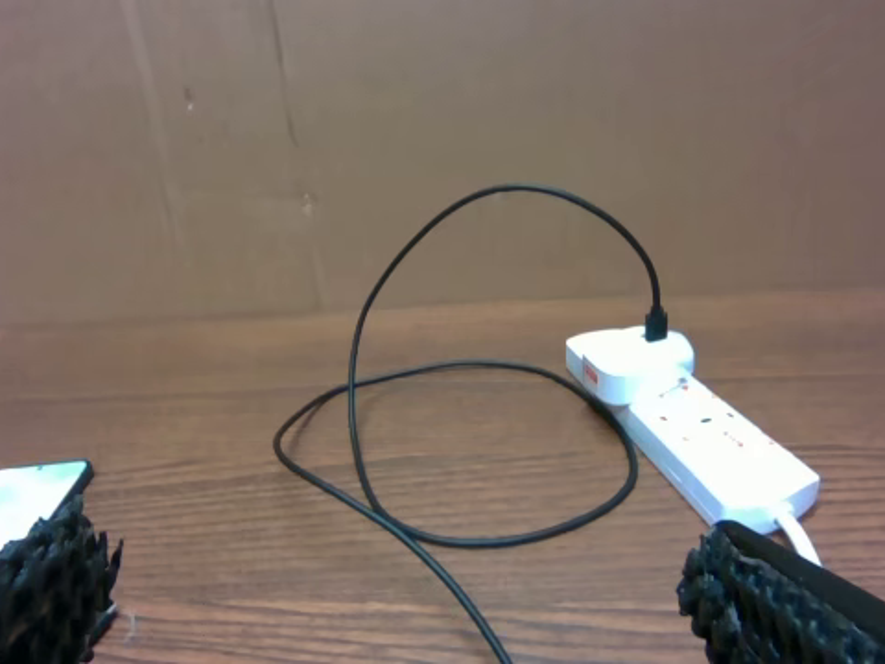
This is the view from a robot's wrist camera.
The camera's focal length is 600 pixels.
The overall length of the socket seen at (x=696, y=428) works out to 105 mm.
